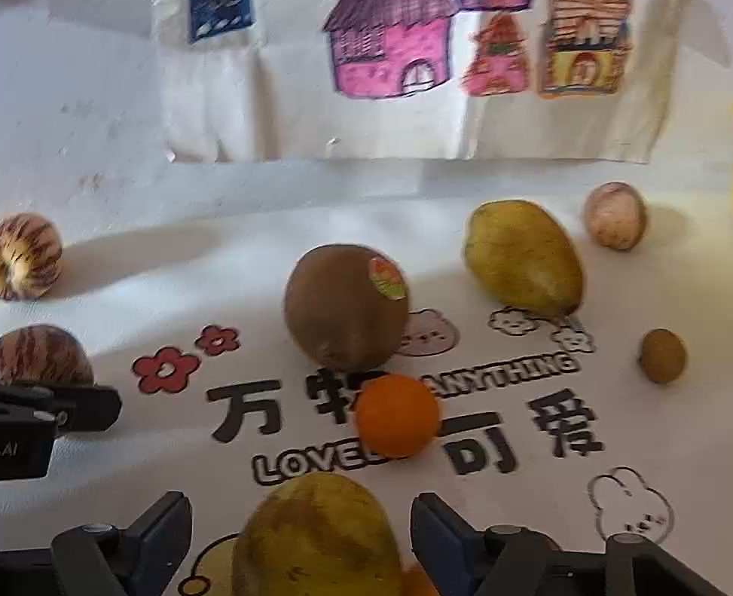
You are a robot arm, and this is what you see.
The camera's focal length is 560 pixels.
From the camera, how far is point (x=426, y=443)?
A. 13.5 inches
B. 8.5 inches
C. 33.7 inches
D. 21.3 inches
B.
Range to point (x=629, y=415)?
A. 5.2 inches
B. 9.8 inches
B.
Identify whichever of point (x=662, y=209) and point (x=630, y=293) lies farther from the camera.
A. point (x=662, y=209)
B. point (x=630, y=293)
A.
Could you work out the distance between point (x=630, y=293) and point (x=110, y=81)?
A. 7.5 inches
B. 13.2 inches
B.
